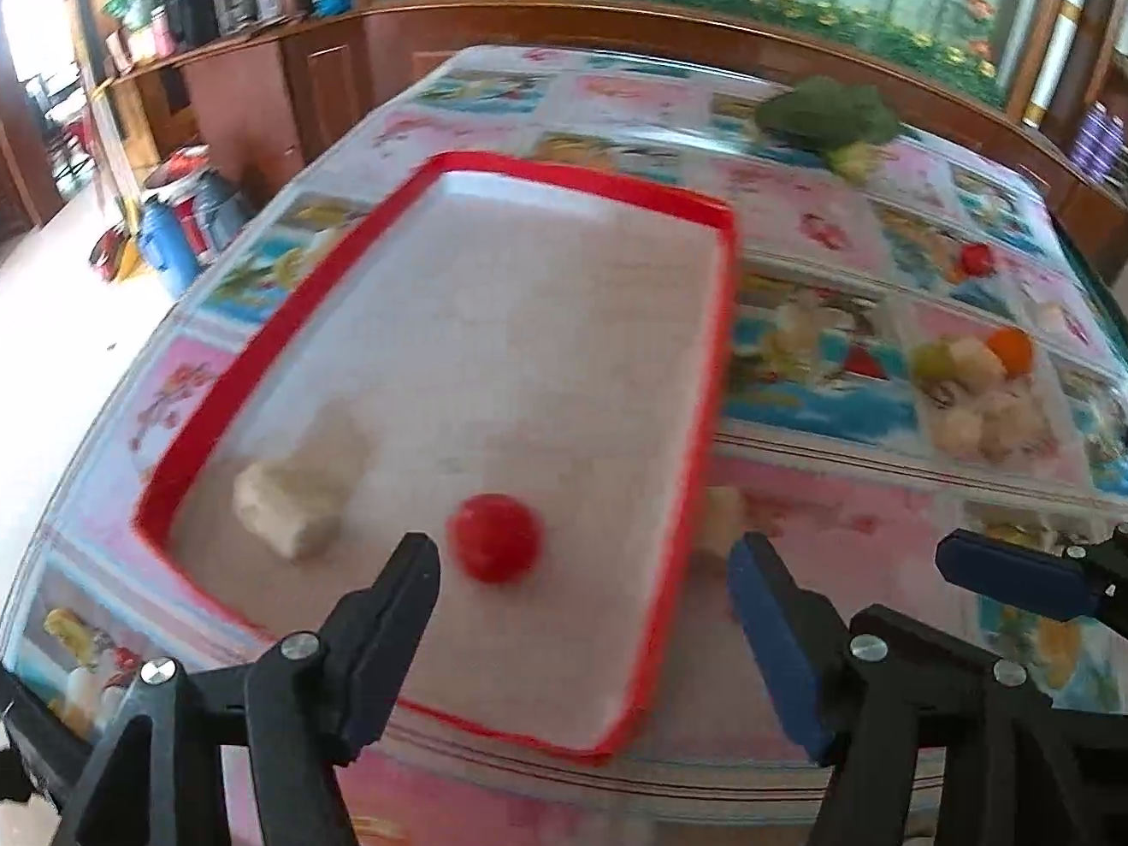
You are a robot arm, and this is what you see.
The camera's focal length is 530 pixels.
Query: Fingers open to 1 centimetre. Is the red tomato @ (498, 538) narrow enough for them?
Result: no
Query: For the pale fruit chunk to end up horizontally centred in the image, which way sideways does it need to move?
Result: right
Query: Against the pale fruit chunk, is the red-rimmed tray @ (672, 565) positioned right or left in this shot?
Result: right
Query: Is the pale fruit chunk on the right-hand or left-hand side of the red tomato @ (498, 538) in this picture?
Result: left
